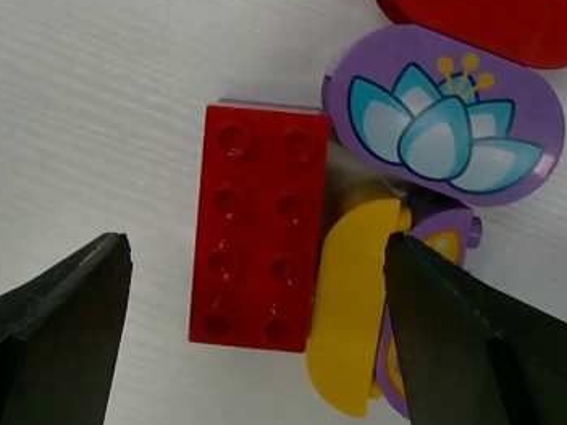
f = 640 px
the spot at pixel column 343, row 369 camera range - 0.18m
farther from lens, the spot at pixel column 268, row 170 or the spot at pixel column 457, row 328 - the spot at pixel column 268, row 170
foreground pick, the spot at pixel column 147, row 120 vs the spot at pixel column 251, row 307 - the spot at pixel column 251, row 307
